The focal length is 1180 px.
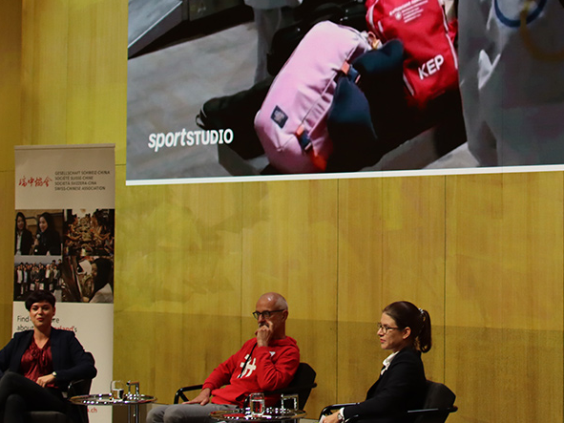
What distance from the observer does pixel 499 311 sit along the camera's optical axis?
6124 millimetres

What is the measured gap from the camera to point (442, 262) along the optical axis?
6.37 m

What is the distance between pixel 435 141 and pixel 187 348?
226cm

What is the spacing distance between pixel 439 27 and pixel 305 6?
99cm

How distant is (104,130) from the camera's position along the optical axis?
8076 millimetres

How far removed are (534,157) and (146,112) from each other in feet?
9.45

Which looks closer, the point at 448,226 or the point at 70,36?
the point at 448,226

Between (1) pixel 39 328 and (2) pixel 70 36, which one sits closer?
(1) pixel 39 328

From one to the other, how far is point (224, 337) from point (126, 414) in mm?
1145

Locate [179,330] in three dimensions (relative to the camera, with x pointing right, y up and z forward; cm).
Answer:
(-64, -76, 767)

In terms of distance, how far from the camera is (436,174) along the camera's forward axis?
6.39 m

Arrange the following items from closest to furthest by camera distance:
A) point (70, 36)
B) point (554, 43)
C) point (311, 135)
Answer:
point (554, 43) → point (311, 135) → point (70, 36)

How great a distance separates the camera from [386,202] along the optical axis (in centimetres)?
661

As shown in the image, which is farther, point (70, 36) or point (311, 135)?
point (70, 36)

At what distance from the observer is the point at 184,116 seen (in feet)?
25.0

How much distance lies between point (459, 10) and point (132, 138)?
102 inches

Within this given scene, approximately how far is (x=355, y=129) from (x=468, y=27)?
3.03ft

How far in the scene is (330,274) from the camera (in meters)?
6.88

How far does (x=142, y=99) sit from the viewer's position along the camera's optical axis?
7.85m

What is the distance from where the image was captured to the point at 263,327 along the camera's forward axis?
624 centimetres

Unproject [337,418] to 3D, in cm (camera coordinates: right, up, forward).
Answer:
(24, -89, 515)

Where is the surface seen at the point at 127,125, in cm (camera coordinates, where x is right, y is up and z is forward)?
(-102, 57, 794)

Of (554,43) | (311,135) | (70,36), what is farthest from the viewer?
(70,36)
